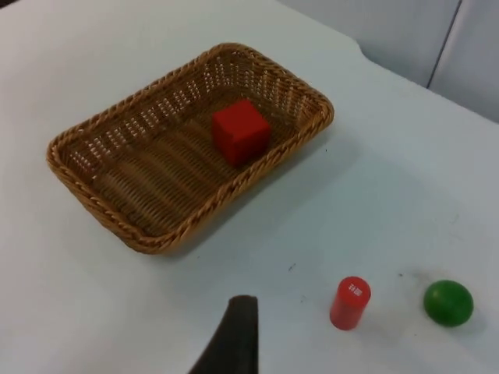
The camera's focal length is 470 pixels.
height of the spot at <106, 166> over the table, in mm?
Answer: 17 mm
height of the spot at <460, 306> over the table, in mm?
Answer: 37 mm
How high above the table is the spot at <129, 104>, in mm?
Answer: 68 mm
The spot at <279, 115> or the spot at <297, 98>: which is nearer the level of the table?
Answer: the spot at <279, 115>
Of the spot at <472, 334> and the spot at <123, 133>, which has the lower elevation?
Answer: the spot at <472, 334>
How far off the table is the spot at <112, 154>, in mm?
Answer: 24 mm
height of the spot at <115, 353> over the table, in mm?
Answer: 0 mm
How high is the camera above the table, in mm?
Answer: 439 mm
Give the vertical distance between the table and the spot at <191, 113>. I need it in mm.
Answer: 16 mm
